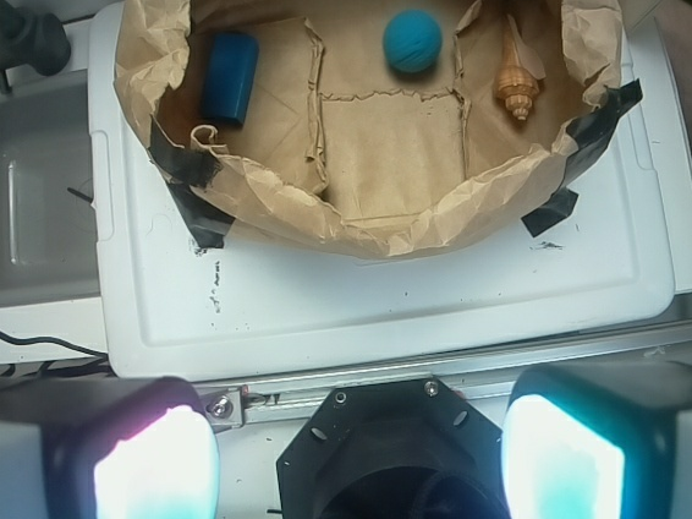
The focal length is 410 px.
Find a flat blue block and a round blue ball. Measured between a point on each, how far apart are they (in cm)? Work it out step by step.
Flat blue block: pixel (228, 75), depth ≈ 28.7 cm
Round blue ball: pixel (412, 42), depth ≈ 27.0 cm
Difference across the image ≈ 13.1 cm
Depth difference = 28.7 − 27.0 = 1.7 cm
Straight-line distance = √(difference across the image² + depth difference²) = √(13.1² + 1.7²) = 13.2 cm
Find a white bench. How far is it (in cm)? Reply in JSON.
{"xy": [374, 305], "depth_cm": 28.7}
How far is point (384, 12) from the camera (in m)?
0.300
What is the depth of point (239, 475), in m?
0.285
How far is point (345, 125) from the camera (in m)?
0.297
